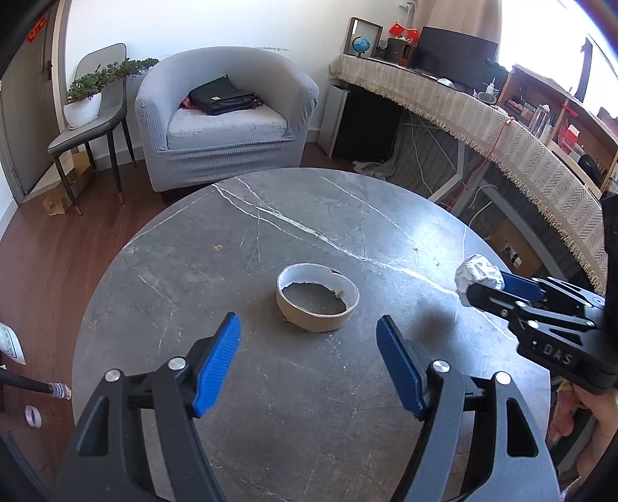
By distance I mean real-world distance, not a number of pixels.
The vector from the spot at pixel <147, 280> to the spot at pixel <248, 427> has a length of 0.132 m.
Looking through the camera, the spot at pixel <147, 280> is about 0.157 m away.
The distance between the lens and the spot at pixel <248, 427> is 0.109 m.
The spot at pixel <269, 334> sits 0.152 m from the camera.
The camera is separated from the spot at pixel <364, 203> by 0.270 m.
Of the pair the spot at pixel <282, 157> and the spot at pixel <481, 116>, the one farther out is the spot at pixel <282, 157>.
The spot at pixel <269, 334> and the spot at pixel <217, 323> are 0.036 m apart.
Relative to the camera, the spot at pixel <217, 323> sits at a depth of 0.149 m.
